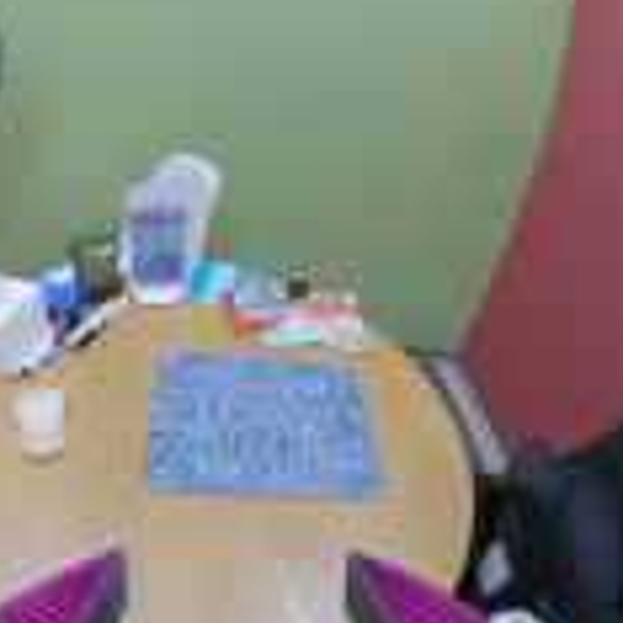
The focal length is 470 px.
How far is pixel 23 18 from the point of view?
3.277ft

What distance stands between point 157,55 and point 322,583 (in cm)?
140.1

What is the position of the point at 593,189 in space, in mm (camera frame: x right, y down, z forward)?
(1001, -466, 1360)

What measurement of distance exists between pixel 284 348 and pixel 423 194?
1.139 metres

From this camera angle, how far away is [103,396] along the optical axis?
22.67 inches

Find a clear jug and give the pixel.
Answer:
(173, 226)

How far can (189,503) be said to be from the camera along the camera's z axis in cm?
47.5

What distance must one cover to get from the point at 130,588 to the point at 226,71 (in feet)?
4.500

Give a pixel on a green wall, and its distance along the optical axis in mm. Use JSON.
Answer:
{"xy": [252, 7], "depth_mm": 1182}

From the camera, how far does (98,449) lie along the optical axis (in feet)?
1.645

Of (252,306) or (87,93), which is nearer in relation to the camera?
(252,306)

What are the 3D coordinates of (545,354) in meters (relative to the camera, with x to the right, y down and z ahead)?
(0.889, 0.123, 1.590)

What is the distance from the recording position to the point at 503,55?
138.0cm

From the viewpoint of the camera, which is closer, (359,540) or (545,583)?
(359,540)

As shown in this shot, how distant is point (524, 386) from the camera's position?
1688 millimetres

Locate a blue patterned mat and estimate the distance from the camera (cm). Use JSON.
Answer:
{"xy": [274, 433], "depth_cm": 58.9}

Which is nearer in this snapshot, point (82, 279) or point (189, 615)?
point (189, 615)

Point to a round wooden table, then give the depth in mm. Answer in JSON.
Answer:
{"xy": [119, 513], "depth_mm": 439}

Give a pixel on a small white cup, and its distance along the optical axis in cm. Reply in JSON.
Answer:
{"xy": [39, 417], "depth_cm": 47.3}

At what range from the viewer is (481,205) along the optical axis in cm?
173.3

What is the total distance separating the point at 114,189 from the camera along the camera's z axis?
1414mm

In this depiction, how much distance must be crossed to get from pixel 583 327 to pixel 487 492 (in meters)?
0.949
